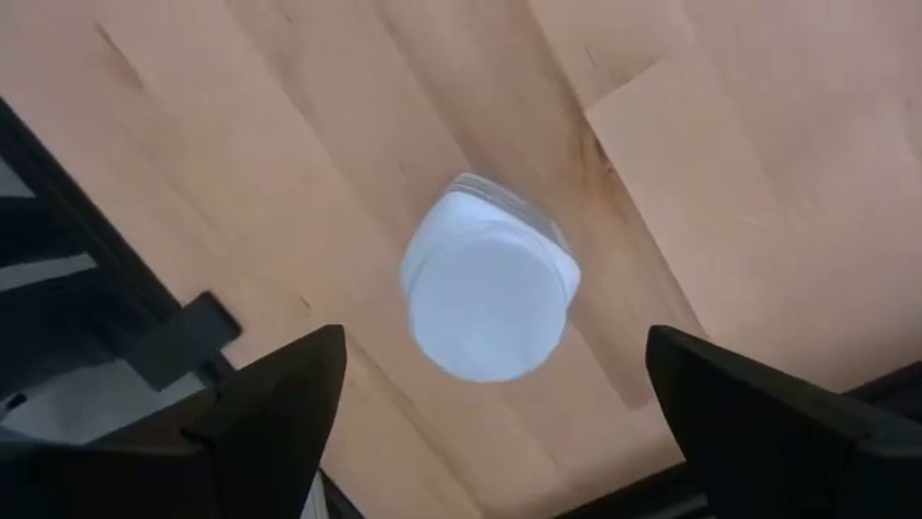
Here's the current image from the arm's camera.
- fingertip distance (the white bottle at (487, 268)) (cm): 1.8
